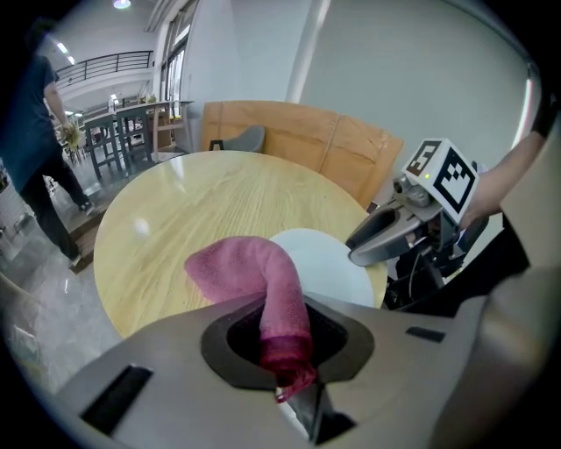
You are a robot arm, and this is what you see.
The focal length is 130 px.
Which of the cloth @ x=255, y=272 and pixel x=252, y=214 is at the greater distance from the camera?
pixel x=252, y=214
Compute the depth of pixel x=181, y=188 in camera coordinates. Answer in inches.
9.2 inches
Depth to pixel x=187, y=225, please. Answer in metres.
0.176 metres
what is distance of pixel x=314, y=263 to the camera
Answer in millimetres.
160 millimetres
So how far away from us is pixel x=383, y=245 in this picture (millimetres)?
134 millimetres
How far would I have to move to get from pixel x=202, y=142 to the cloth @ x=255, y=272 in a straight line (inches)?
76.7 inches
